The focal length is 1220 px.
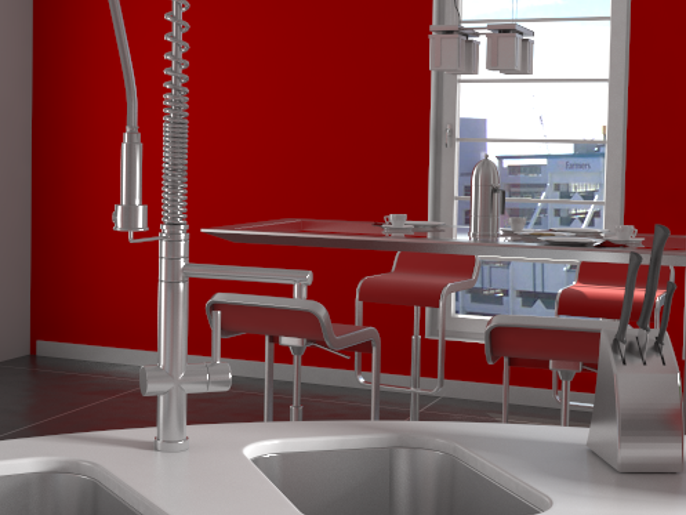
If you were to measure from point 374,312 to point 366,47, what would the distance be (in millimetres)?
1421

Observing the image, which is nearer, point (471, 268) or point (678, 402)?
point (678, 402)

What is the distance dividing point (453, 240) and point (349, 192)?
8.54ft

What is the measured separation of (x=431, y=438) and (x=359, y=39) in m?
4.92

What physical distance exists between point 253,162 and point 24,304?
5.68 feet

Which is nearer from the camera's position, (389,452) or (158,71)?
(389,452)

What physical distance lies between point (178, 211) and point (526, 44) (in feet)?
9.50

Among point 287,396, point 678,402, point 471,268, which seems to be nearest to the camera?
point 678,402

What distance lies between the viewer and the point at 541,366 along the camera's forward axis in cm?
374

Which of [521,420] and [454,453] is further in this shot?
[521,420]

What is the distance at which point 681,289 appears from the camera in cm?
605

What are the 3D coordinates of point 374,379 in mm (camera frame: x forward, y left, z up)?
(3904, -99, -383)

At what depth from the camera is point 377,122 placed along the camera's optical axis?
6528mm

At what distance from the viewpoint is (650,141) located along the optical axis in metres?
6.05

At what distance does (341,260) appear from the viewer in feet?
21.9

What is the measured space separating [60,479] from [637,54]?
4.93 meters

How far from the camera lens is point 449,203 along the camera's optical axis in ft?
21.4

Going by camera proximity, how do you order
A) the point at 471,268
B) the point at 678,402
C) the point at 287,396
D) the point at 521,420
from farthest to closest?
the point at 287,396, the point at 521,420, the point at 471,268, the point at 678,402

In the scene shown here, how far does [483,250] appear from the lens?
4.04m

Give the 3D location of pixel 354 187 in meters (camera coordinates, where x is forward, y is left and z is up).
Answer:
(6.60, -0.06, 0.38)

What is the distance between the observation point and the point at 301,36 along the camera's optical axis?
6641 millimetres

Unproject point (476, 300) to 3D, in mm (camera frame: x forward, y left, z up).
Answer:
(6540, -706, -224)

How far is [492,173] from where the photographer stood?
4311 mm
